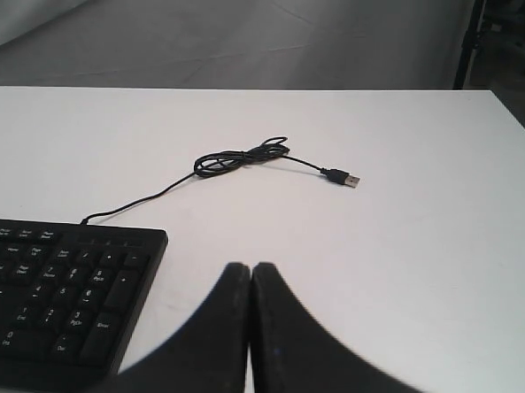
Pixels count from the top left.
The along-axis distance from the fingertips to the keyboard at 51,296 works out to 173mm.
The off-center distance of the keyboard at 51,296 from the gripper centerline is 139mm left.
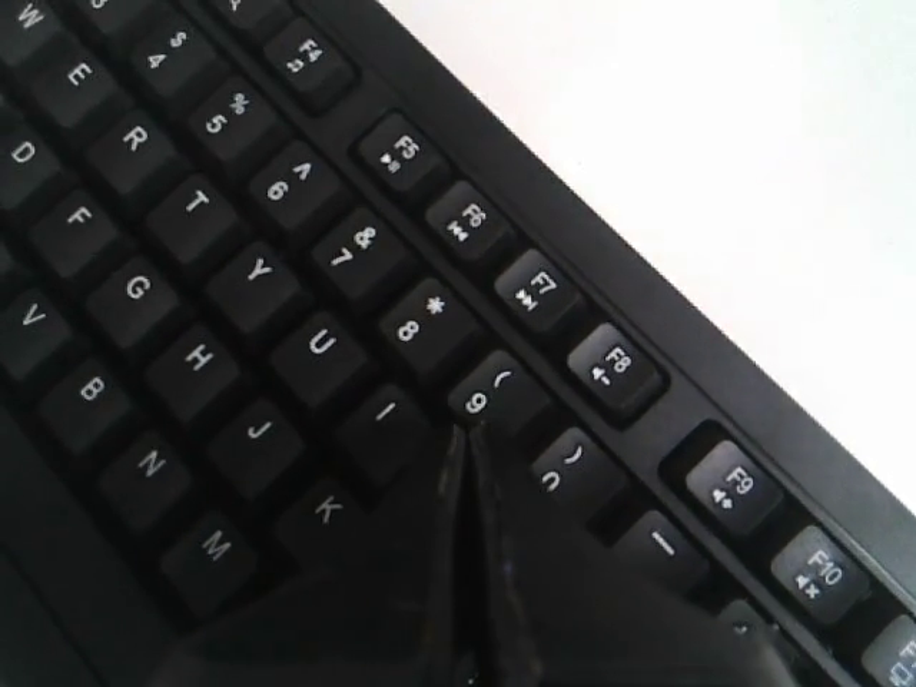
The along-axis distance from the fingertips to the keyboard at 186,215 works out to 37mm.
The off-center distance of the keyboard at 186,215 from the gripper centerline is 54mm left.
